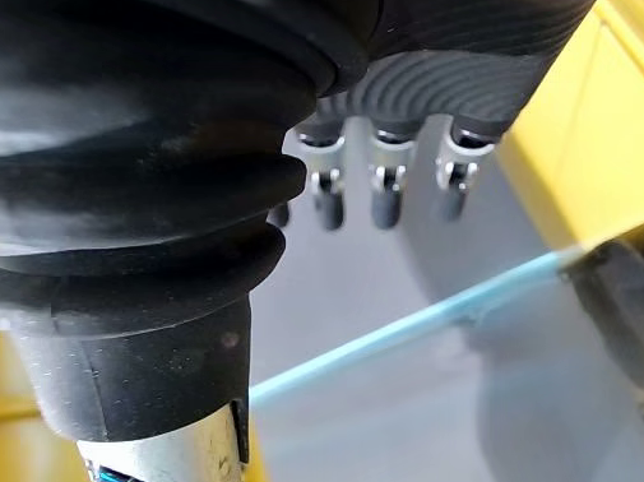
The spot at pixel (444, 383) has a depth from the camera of 69.3 centimetres.
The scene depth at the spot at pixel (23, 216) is 5.4 centimetres.
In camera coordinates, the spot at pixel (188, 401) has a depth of 8.1 centimetres.
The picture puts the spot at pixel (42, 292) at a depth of 6.3 centimetres.
